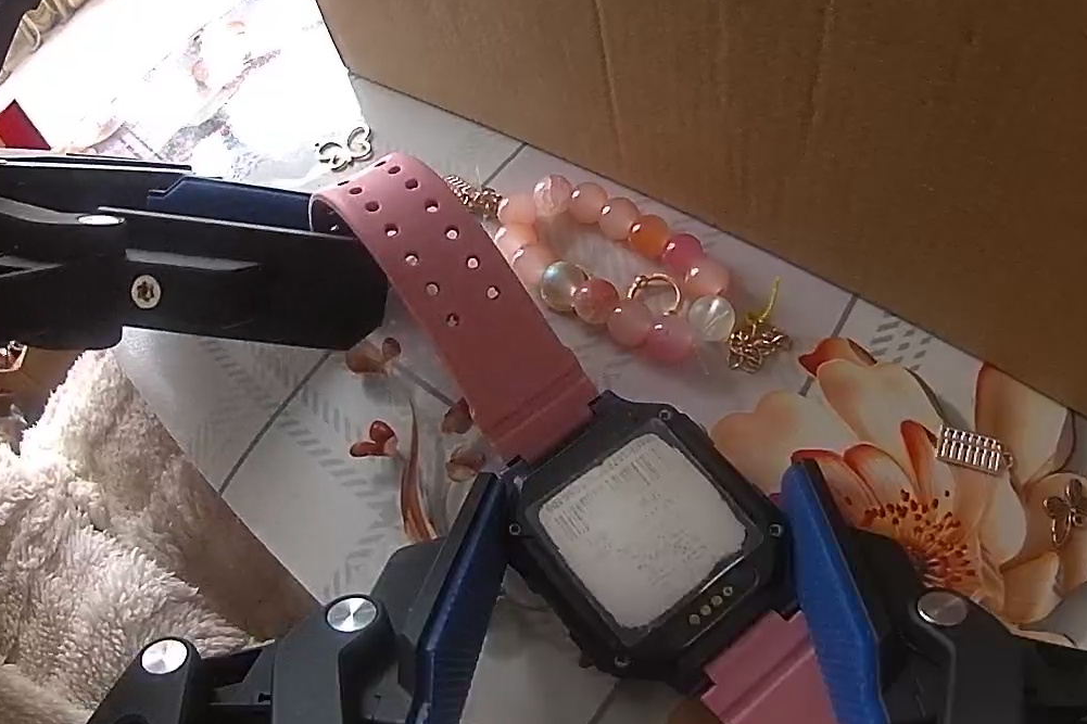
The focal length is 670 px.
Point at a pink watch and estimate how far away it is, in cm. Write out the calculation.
Location: (651, 544)
Opposite edges: (539, 591), (706, 434)
Apparent size = √((706 − 539)² + (591 − 434)²) = 229 px
Physical size ≈ 4.1 cm
Distance from the camera = focal length × physical size ÷ apparent size = 670 × 4.1 ÷ 229 = 12.0 cm
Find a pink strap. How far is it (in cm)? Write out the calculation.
Location: (525, 386)
Opposite edges: (425, 329), (509, 269)
Apparent size = √((509 − 425)² + (329 − 269)²) = 103 px
Physical size ≈ 2.0 cm
Distance from the camera = focal length × physical size ÷ apparent size = 670 × 2.0 ÷ 103 = 13.0 cm
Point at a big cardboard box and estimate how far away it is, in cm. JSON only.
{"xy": [976, 24], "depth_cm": 7.6}
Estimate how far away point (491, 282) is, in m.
0.129
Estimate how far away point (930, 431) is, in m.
0.127
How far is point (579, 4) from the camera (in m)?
0.120
